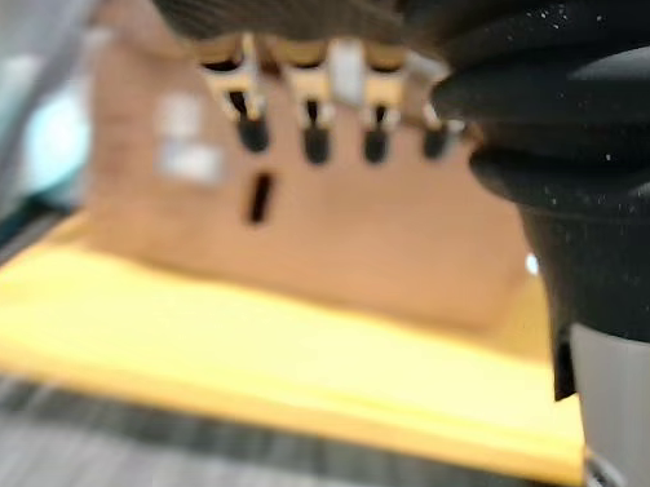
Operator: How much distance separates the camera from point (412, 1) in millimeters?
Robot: 76 mm
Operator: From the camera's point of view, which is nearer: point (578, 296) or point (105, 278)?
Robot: point (578, 296)
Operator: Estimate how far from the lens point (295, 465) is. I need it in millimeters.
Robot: 566 mm
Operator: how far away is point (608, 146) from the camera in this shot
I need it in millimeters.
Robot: 59 mm
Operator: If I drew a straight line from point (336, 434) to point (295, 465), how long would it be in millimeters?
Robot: 185 mm
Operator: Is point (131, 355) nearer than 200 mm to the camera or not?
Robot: no
